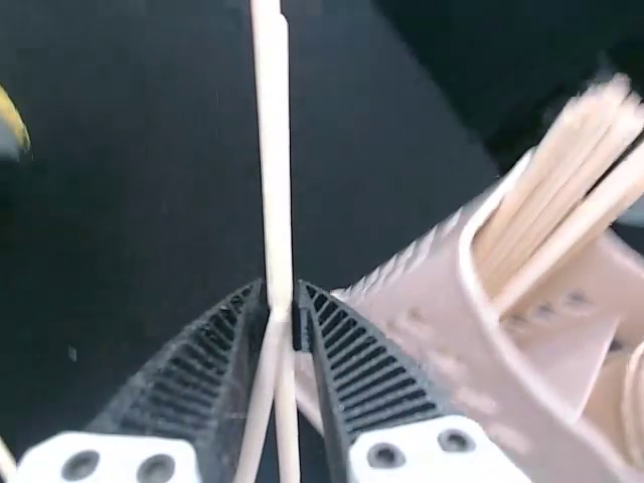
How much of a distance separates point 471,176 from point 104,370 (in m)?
0.299

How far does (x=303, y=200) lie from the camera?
0.967 feet

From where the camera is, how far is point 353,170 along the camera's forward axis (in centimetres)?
32.1

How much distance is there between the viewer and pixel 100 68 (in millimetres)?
273

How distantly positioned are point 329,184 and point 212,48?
0.404ft

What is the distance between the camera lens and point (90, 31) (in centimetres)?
28.0

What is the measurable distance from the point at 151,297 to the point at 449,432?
19.0 cm

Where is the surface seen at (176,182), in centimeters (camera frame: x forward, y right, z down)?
(26.5, -8.1, -3.0)

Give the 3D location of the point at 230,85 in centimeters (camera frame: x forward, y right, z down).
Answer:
(30.8, -5.7, -10.1)

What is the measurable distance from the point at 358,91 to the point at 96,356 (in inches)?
10.19

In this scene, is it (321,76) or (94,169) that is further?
(321,76)

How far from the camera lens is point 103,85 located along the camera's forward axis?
0.887 ft

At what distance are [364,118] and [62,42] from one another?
20.3cm

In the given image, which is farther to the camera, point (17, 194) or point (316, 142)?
point (316, 142)

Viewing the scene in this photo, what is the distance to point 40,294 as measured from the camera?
0.715 feet

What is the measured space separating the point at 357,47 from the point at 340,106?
7.4cm

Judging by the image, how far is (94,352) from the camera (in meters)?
0.217

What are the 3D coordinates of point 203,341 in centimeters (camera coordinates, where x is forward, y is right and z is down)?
(10.1, -2.5, 2.3)

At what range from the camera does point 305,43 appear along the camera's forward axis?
13.92 inches

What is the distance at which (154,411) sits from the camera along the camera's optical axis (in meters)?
0.084
